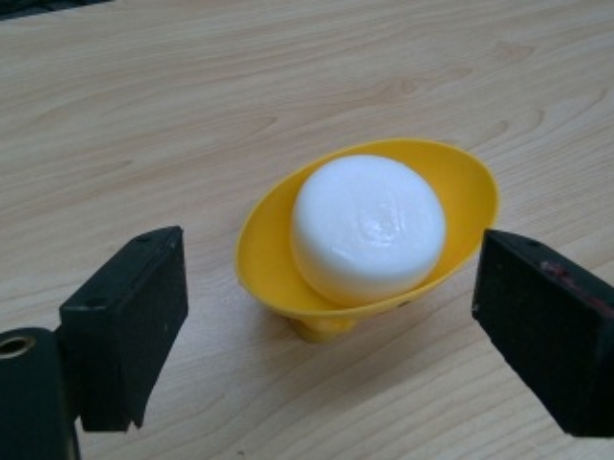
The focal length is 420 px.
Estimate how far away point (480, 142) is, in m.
0.283
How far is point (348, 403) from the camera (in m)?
0.192
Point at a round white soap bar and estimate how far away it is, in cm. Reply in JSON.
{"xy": [367, 213], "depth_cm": 16.9}
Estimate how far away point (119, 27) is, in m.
0.326
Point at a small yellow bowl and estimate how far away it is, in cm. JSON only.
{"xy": [457, 177], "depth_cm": 20.4}
